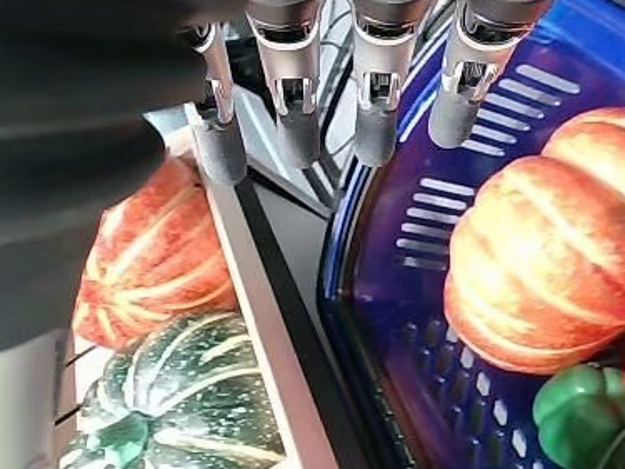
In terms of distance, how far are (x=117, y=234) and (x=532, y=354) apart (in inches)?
14.48

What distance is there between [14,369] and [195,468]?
337mm

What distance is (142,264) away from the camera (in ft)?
1.619

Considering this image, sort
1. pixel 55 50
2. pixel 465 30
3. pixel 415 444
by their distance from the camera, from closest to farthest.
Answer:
1. pixel 55 50
2. pixel 465 30
3. pixel 415 444

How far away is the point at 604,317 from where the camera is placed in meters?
0.326

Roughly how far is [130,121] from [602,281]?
32.0 centimetres

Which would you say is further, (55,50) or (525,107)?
(525,107)

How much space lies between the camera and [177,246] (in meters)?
0.509

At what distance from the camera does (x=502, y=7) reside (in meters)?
0.112

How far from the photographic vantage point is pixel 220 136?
164 millimetres

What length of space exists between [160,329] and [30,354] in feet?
1.372

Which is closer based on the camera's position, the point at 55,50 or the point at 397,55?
the point at 55,50

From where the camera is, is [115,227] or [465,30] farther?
[115,227]

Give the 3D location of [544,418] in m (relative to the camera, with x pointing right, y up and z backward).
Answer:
(0.193, -0.153, -0.420)

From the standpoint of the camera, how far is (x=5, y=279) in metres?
0.063

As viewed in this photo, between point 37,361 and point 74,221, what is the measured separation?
0.074 feet

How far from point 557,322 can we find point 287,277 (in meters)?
0.239

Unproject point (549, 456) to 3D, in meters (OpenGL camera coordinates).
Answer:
(0.198, -0.185, -0.418)

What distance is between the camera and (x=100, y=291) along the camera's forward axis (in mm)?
480

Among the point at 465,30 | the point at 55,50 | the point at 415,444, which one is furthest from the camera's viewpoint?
the point at 415,444

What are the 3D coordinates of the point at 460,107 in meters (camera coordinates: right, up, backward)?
(0.046, 0.038, -0.164)

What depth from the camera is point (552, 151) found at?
1.171 ft

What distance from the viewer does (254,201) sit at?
0.568 m
